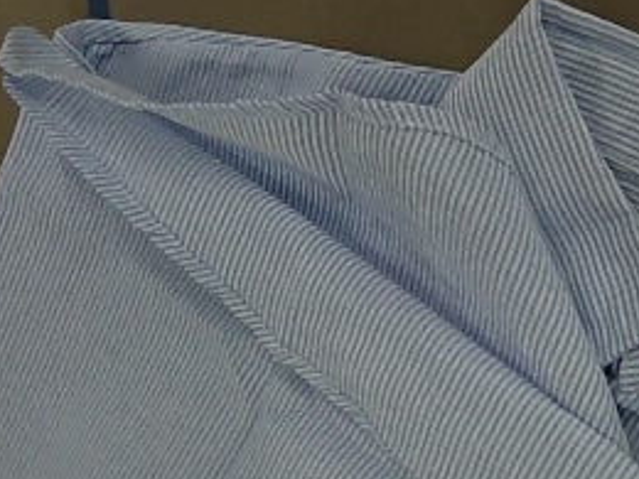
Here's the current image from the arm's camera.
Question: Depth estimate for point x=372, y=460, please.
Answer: Its depth is about 0.385 meters.

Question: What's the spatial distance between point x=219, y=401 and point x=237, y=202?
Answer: Looks like 0.077 meters.

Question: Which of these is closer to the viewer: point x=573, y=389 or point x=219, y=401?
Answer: Pretty sure it's point x=573, y=389.

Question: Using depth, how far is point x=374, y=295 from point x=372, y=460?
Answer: About 0.060 meters apart.

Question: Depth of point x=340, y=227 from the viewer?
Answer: About 0.379 meters.

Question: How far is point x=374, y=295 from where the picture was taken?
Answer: The depth is 0.366 meters.

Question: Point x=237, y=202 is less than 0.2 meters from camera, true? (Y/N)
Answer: N

